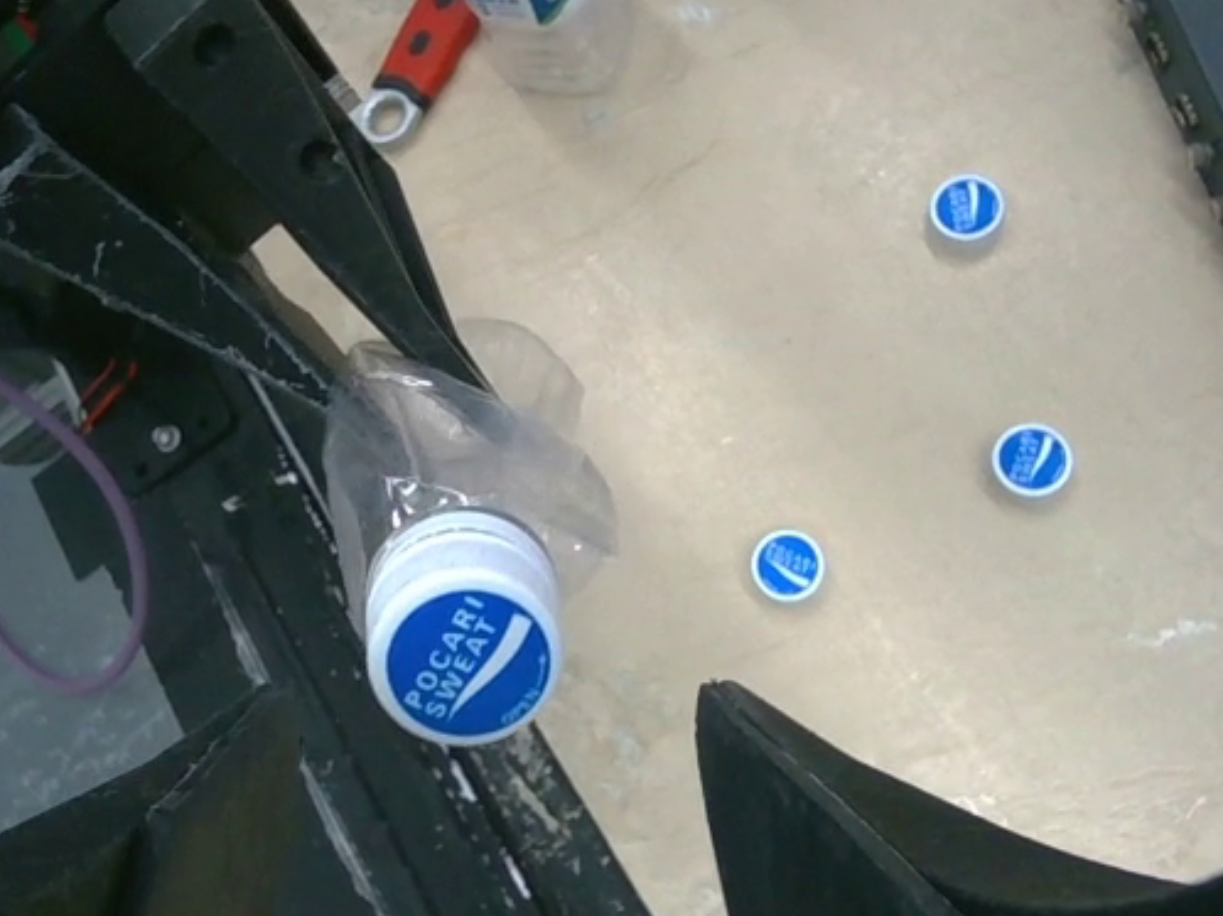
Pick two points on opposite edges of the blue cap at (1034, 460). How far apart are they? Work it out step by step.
Physical span: about 3.0 cm
Opposite edges: (993, 460), (1074, 460)
Span in pixels = 1074 - 993 = 81 px
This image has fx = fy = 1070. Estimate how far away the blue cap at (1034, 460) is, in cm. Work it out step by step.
Distance from the camera = focal length * physical span / span in pixels = 1070 * 3.0 / 81 = 39.6 cm
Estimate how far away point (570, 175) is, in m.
0.519
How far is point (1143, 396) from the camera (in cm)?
42.2
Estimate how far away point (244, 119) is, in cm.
19.1
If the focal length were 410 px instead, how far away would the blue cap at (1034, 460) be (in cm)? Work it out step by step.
Distance from the camera = focal length * physical span / span in pixels = 410 * 3.0 / 81 = 15.2 cm
